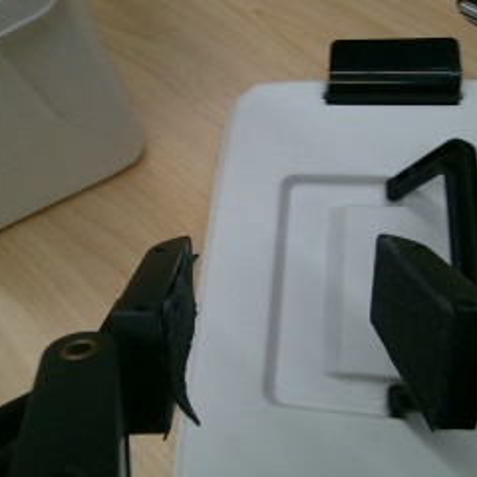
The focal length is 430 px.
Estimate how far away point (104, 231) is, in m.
0.253
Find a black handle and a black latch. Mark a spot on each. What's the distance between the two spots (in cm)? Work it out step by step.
Black handle: pixel (450, 203), depth ≈ 16.8 cm
Black latch: pixel (394, 68), depth ≈ 22.6 cm
Gap across the image ≈ 7.6 cm
Depth gap = 22.6 - 16.8 = 5.8 cm
Straight-line distance = √(gap across the image² + depth gap²) = √(7.6² + 5.8²) = 9.6 cm
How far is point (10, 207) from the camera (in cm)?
24.5
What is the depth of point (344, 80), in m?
0.231
